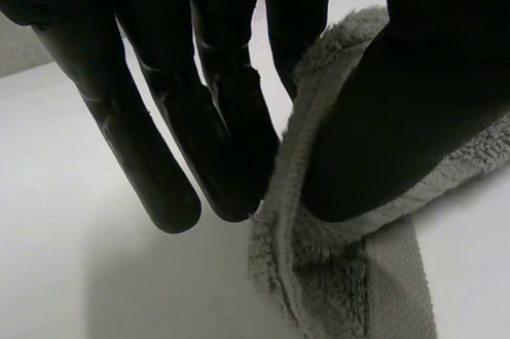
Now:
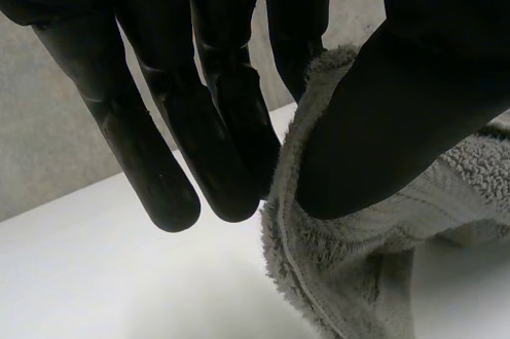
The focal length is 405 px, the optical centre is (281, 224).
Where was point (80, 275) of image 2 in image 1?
[13, 153]
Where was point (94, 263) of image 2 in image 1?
[30, 141]
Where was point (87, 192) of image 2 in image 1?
[30, 74]
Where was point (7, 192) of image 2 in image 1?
out of view
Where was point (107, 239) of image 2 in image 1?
[48, 119]
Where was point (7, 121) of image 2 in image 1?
out of view
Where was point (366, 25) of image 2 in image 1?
out of view
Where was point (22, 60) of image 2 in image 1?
out of view
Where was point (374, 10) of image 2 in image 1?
out of view
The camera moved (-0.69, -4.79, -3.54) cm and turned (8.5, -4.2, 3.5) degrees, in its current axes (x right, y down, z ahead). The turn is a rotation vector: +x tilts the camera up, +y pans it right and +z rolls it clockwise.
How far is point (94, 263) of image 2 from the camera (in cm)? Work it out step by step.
Same point in image 1: (30, 141)
Lens distortion: small
Corrected for the turn = (30, 141) rotated by (-8.5, 4.2, -3.5) degrees = (70, 218)
Disparity in y = 218 - 263 = -45 px
Pixels from centre = 218 - 224 = -6 px
Depth = (focal length * move down - pixels from centre * move ahead) / disparity = (405 * (-4.79) - (-6) * (-3.54)) / (-45) = (-1939.95 - 21.24) / (-45) = -1961.19 / (-45) = 43.6 cm
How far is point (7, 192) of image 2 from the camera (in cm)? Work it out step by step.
Same point in image 1: out of view, so can't triangulate
Estimated depth ~ 59.5 cm
